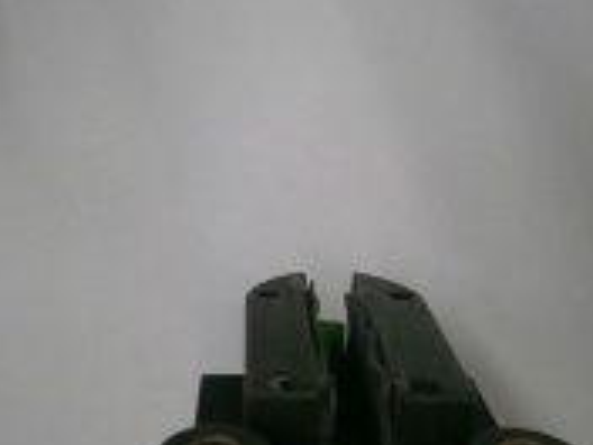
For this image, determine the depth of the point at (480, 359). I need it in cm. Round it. 11 centimetres
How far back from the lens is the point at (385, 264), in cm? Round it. 12 centimetres
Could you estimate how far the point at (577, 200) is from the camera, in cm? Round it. 12 centimetres
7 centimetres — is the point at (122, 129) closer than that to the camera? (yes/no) no
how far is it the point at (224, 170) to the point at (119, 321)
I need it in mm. 33 millimetres
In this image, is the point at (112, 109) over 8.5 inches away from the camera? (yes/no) no
